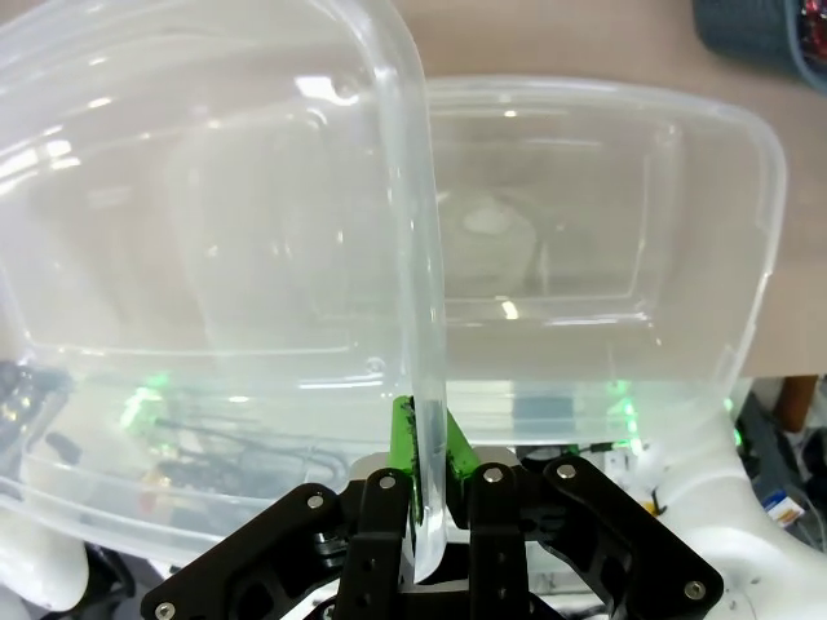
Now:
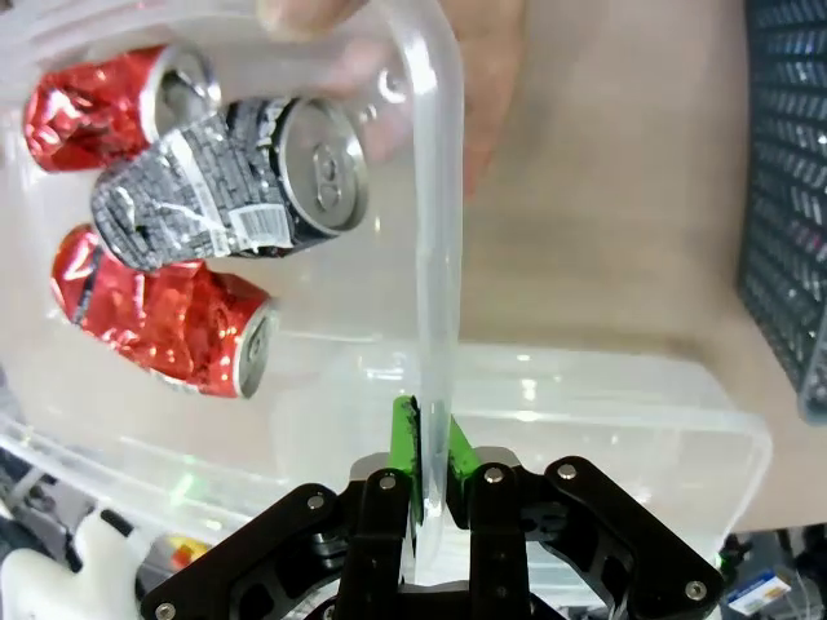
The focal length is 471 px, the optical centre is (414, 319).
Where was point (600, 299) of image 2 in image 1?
[543, 40]
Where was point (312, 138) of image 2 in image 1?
out of view
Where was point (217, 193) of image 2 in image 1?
out of view
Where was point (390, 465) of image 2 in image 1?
on the gripper
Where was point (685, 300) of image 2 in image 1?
[642, 41]
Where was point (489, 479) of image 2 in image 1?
on the gripper
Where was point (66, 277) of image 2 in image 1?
out of view
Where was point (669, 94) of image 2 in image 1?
out of view
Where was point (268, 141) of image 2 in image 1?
out of view
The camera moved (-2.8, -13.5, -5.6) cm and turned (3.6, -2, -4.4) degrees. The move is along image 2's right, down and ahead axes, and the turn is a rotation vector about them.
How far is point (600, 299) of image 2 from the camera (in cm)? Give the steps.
Same point in image 1: (543, 40)
Lens distortion: too large to triangulate
Depth by eye ≈ 30.9 cm
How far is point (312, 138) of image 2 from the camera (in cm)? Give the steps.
Same point in image 1: out of view, so can't triangulate
Depth by eye ≈ 13.8 cm
